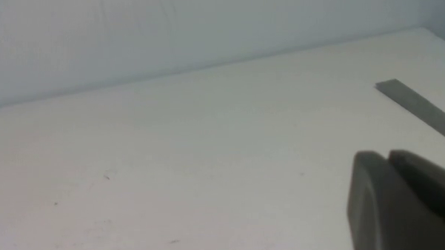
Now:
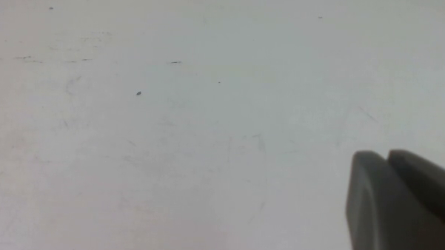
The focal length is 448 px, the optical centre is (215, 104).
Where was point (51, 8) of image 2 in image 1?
[56, 204]
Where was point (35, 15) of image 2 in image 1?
[41, 213]
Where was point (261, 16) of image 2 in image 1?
[248, 180]
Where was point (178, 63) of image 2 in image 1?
[177, 241]
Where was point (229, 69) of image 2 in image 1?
[225, 241]
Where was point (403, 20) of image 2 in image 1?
hidden
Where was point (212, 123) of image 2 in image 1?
out of view
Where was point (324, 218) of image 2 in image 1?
out of view
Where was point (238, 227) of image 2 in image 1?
out of view
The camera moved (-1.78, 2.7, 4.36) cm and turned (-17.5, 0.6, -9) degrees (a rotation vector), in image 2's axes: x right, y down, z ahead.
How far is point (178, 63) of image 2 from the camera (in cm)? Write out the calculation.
Match in image 1: (177, 241)
Lens distortion: small
Without the rotation = (177, 241) rotated by (17.5, -0.6, 9) degrees = (164, 93)
Shift in y = 93 - 63 = 30 px
Pixels from centre = 93 - 104 = -11 px
Depth = (focal length × move down - pixels from centre × move ahead) / shift = (448 × 2.7 - (-11) × 4.36) / 30 = (1209.6 - (-47.96)) / 30 = 1257.56 / 30 = 41.9 cm
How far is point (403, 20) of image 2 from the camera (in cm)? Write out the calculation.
Match in image 1: hidden, so can't triangulate
Depth by eye ≈ 47.0 cm
